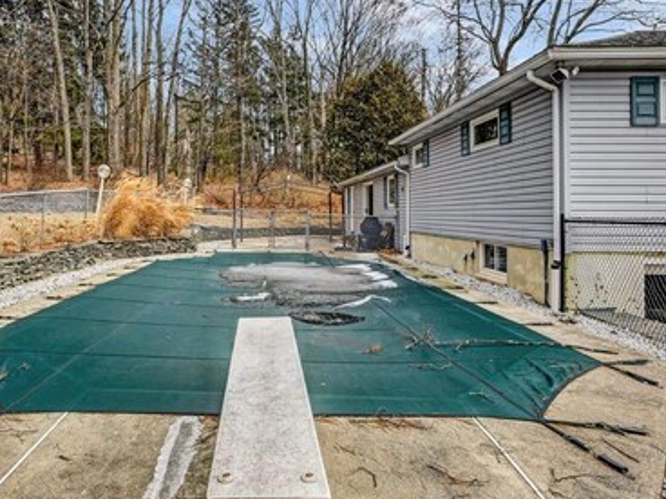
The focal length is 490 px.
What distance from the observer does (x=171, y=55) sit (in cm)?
1937

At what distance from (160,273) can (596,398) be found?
19.3ft

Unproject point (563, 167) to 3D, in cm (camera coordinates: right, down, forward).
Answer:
(272, -104, 654)

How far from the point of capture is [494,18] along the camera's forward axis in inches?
700

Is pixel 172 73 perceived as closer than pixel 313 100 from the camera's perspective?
Yes

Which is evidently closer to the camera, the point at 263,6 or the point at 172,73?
the point at 172,73

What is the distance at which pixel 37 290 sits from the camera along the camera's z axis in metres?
6.14

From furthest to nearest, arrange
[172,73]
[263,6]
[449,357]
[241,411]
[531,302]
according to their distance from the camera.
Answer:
[263,6] → [172,73] → [531,302] → [449,357] → [241,411]

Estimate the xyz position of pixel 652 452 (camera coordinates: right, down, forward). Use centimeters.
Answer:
(147, 95, 276)

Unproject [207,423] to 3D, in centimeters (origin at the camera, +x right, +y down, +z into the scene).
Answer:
(-67, 90, 257)

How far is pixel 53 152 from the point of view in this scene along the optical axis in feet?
63.6

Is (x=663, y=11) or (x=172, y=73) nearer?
(x=663, y=11)

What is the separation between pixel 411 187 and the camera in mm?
12429

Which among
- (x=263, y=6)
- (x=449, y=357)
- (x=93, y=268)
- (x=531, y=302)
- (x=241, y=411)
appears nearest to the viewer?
(x=241, y=411)

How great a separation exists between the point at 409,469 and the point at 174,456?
41.2 inches

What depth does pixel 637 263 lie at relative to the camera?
6816 millimetres

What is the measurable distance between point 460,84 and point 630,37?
16127 mm

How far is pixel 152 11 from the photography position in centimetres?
1745

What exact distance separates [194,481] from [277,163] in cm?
2620

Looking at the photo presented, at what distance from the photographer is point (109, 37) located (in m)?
14.5

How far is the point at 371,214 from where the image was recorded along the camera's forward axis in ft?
53.8

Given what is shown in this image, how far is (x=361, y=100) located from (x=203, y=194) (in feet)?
26.3

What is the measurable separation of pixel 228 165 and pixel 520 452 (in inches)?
984
